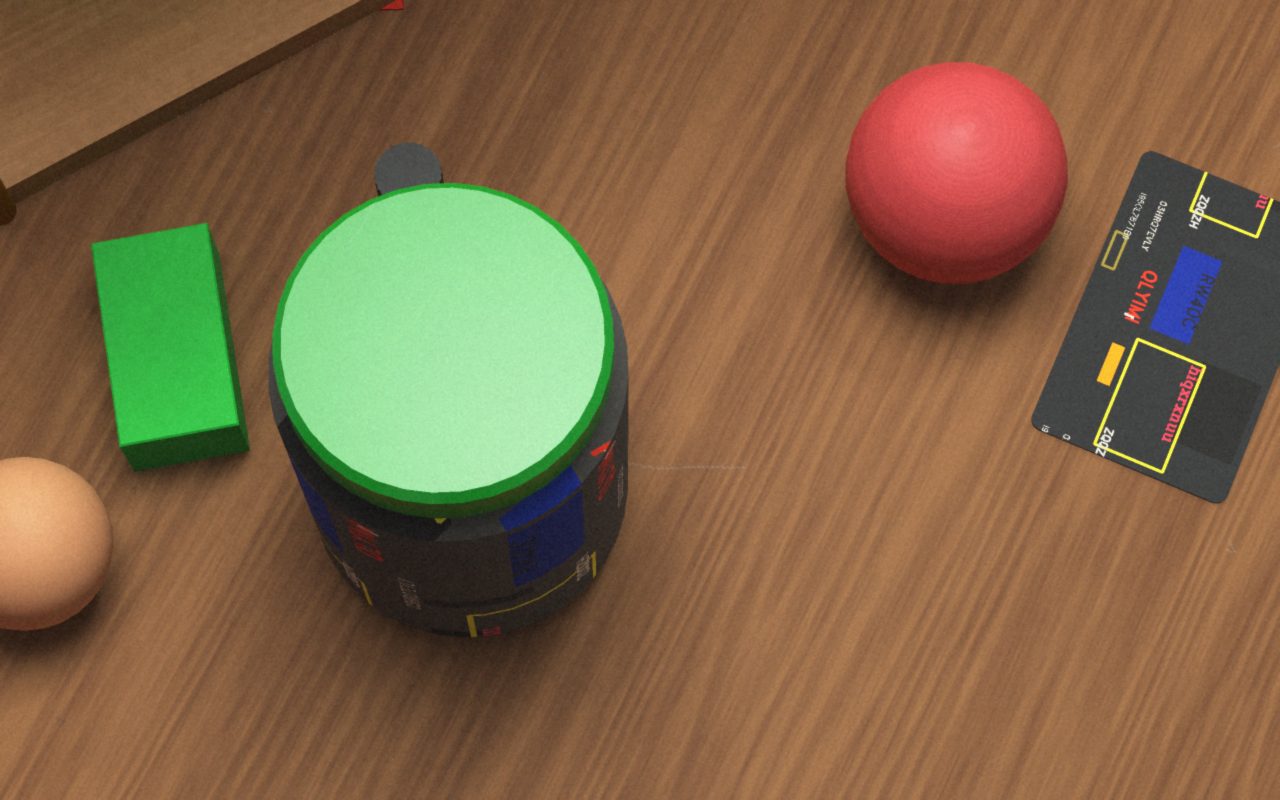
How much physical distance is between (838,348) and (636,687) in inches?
4.13

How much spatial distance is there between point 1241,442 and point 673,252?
156 millimetres

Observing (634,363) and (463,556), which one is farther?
(634,363)

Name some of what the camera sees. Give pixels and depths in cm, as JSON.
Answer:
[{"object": "ball", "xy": [956, 172], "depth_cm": 65.6}, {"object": "jar", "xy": [455, 407], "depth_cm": 57.1}]

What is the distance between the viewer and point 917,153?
2.160 ft

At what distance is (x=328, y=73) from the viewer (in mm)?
723

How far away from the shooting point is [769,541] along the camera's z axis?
68.2 centimetres

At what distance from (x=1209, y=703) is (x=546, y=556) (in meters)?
0.177

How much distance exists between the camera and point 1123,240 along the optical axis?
2.322 feet

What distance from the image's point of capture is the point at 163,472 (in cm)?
68.7

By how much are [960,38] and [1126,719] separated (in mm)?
192

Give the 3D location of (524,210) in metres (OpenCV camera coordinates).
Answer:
(-0.025, -0.042, 0.586)

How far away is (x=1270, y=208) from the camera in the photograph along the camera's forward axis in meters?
0.711

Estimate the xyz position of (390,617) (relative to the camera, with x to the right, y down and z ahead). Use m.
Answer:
(-0.063, 0.055, 0.668)

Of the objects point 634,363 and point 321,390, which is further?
point 634,363

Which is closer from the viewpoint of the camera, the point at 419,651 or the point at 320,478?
the point at 320,478

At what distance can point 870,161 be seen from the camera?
2.190ft

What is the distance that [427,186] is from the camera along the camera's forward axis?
1.930 feet
